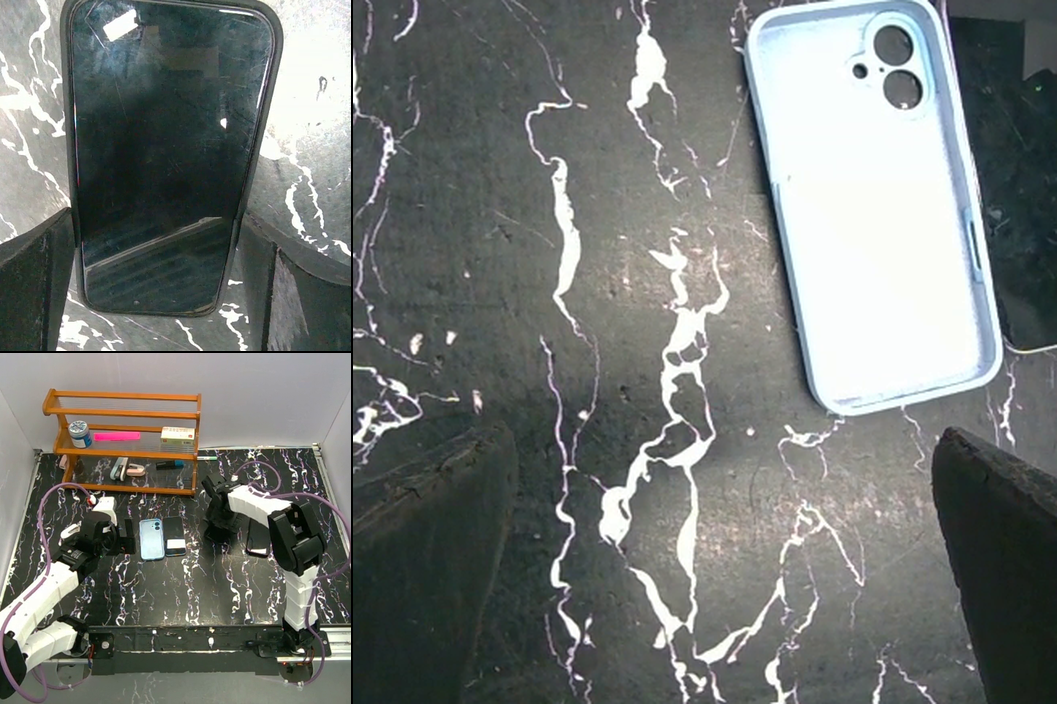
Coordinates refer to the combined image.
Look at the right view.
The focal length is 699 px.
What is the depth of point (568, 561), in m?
0.250
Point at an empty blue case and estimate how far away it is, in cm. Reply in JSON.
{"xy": [877, 206], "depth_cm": 26.4}
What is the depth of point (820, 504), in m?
0.265
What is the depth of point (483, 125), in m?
0.243
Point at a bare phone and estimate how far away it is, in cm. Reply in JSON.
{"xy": [1049, 158], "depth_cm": 27.5}
